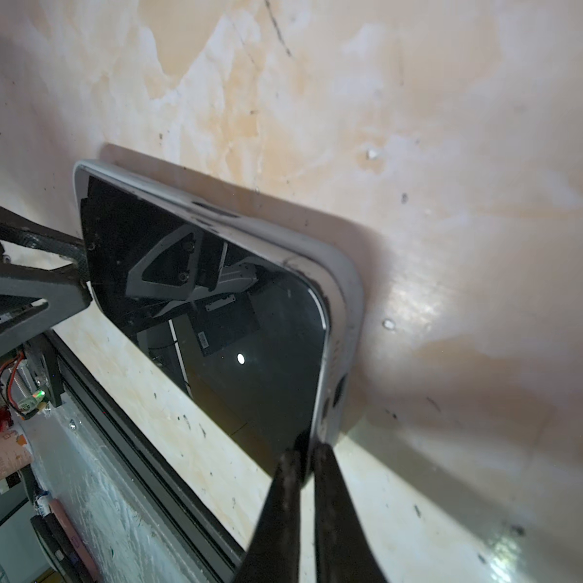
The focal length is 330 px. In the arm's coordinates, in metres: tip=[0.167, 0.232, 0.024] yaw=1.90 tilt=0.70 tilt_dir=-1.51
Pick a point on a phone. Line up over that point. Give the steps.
Phone: pixel (233, 298)
Spot straight below the gripper: (301, 463)
Error right in the image ≈ -0.027 m
Error up in the image ≈ 0.041 m
Image right, in the arm's axes = (cos(yaw), sin(yaw)) = (cos(1.90), sin(1.90)) = (-0.323, 0.946)
Image up, in the arm's axes = (-sin(yaw), cos(yaw)) = (-0.946, -0.323)
Move = error right × image right + error up × image up = -0.027 × (-0.323, 0.946) + 0.041 × (-0.946, -0.323) = (-0.030, -0.039) m
New position = tip + move = (0.167, 0.232) + (-0.030, -0.039) = (0.137, 0.193) m
Length of the move = √((-0.030)² + (-0.039)²) = 0.049 m
Lined up already (within 0.02 m)? 0.049 ≥ 0.02, so no
